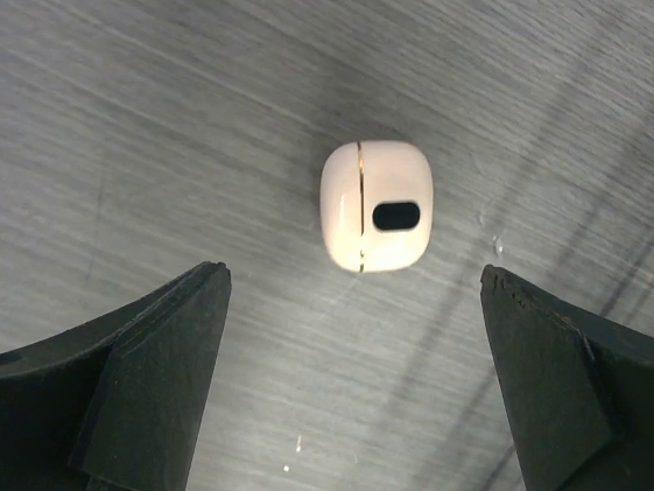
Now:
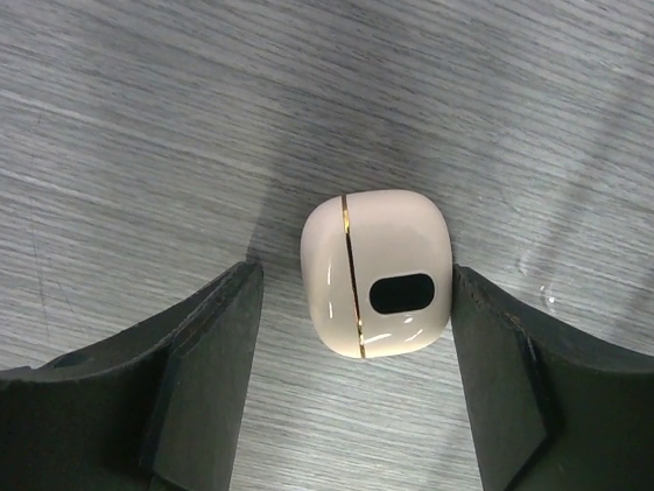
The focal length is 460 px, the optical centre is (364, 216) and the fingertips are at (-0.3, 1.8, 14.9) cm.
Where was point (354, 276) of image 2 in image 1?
[363, 200]
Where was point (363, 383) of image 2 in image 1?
[348, 305]
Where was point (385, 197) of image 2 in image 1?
[390, 145]
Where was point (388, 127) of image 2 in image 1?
[395, 97]
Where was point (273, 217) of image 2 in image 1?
[300, 156]
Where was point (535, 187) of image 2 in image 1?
[496, 156]
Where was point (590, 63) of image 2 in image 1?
[541, 70]
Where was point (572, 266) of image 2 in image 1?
[518, 223]
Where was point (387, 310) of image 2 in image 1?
[385, 227]
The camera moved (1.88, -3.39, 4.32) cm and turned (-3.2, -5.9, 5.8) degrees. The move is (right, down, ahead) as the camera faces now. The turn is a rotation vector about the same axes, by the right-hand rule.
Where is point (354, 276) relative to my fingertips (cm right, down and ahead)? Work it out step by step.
Match in image 1: (363, 200)
Lens distortion: small
Corrected for the turn = (363, 200) rotated by (3.2, 5.9, -5.8) degrees = (408, 172)
Parallax in y = 172 - 276 = -104 px
Pixels from centre = 172 - 216 = -44 px
Depth = (focal length × move down - pixels from centre × move ahead) / parallax = (460 × (-3.39) - (-44) × 4.32) / (-104) = (-1559.4 - (-190.08)) / (-104) = -1369.32 / (-104) = 13.2 cm
Right of the camera = (x - centre x) × depth / focal length = (354 - 364) × 13.2 / 460 = -0.3 cm
Down from the camera = (y - centre y) × depth / focal length = (276 - 216) × 13.2 / 460 = 1.7 cm
From the fingertips = (right, down, depth) - fingertips = (-0.3, 1.7, 13.2) - (-0.3, 1.8, 14.9) = (0.0, -0.1, -1.7) cm
Is that point where the fingertips would close? maybe
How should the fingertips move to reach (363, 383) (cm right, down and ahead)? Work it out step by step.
Match in image 1: (348, 305)
Lens distortion: small
Corrected for the turn = (348, 305) rotated by (3.2, 5.9, -5.8) degrees = (403, 278)
Parallax in y = 278 - 383 = -105 px
Pixels from centre = 278 - 216 = 62 px
Depth = (focal length × move down - pixels from centre × move ahead) / parallax = (460 × (-3.39) - 62 × 4.32) / (-105) = (-1559.4 - 267.84) / (-105) = -1827.24 / (-105) = 17.4 cm
Right of the camera = (x - centre x) × depth / focal length = (363 - 364) × 17.4 / 460 = 0.0 cm
Down from the camera = (y - centre y) × depth / focal length = (383 - 216) × 17.4 / 460 = 6.3 cm
From the fingertips = (right, down, depth) - fingertips = (0.0, 6.3, 17.4) - (-0.3, 1.8, 14.9) = (0.3, 4.5, 2.5) cm
Is that point where the fingertips would close? no
